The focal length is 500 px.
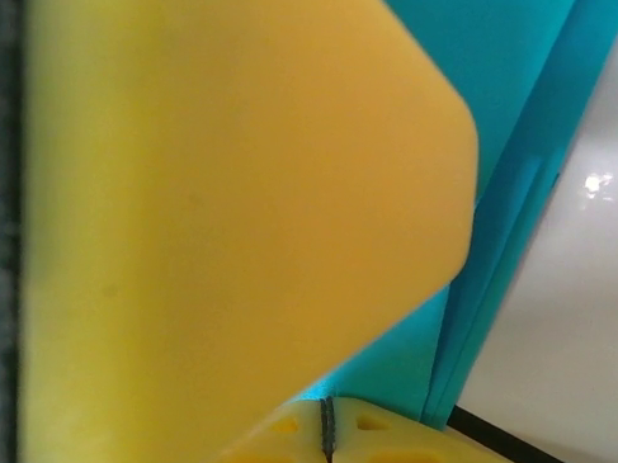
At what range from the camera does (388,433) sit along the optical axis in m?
0.074

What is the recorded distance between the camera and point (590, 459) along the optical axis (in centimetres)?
6.7

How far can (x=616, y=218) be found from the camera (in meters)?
0.063

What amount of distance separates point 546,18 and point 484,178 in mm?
21

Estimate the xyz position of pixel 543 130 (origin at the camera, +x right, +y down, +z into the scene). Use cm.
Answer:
(3.0, -1.3, 6.3)

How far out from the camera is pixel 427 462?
0.224 feet

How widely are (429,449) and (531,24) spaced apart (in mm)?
58

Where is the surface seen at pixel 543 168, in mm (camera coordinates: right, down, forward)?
(30, -8, 64)

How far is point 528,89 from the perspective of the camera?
63 mm

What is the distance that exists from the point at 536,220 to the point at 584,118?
0.046ft

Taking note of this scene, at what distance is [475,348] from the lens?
0.243ft

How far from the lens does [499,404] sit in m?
0.074

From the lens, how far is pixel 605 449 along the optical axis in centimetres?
6.6

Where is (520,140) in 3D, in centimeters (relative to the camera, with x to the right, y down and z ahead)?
(2.8, -1.2, 6.5)

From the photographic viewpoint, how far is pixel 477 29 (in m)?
0.065

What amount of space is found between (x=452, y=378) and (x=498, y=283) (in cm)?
1.7
